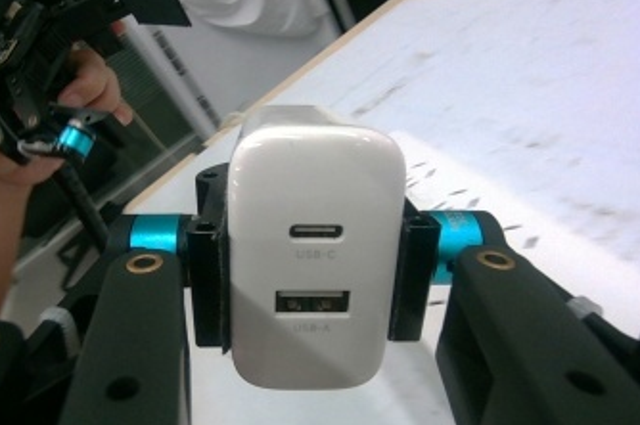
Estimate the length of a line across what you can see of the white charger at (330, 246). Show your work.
Physical span ≈ 3.4 cm
Edge pixels: (230, 246), (397, 246)
Span in pixels = 397 - 230 = 167 px
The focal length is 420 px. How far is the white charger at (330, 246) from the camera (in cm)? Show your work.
Distance from the camera = focal length · physical span / span in pixels = 420 · 3.4 / 167 = 8.6 cm
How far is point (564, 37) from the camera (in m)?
0.347
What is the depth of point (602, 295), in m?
0.165
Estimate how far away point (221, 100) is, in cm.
230.8
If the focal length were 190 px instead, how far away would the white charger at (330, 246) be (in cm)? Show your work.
Distance from the camera = focal length · physical span / span in pixels = 190 · 3.4 / 167 = 3.9 cm
